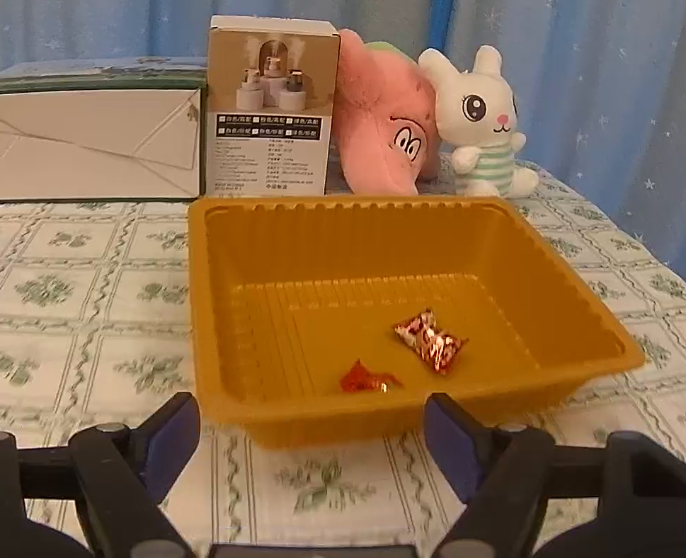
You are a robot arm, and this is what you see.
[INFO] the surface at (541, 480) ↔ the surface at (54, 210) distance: 53.5 centimetres
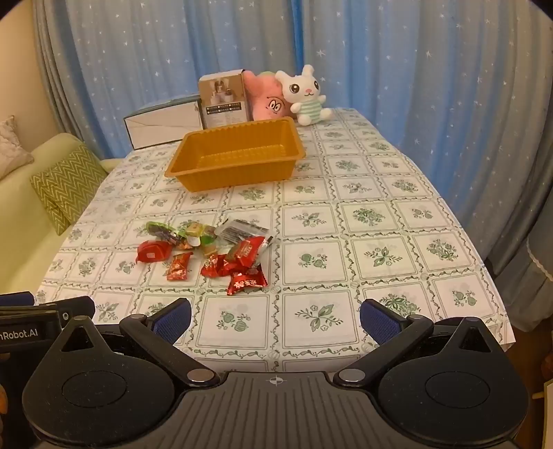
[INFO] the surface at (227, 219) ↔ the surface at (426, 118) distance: 89.1 centimetres
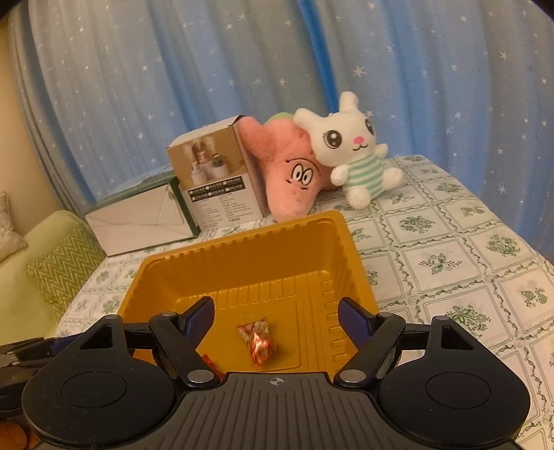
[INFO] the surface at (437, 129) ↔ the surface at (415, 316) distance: 54.6 centimetres
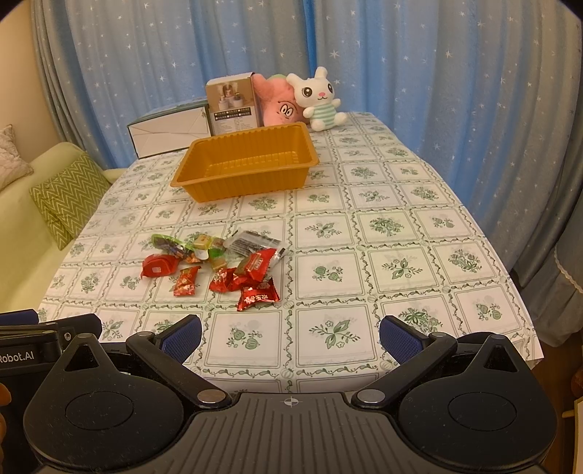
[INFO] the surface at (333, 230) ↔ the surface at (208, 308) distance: 21.6 centimetres
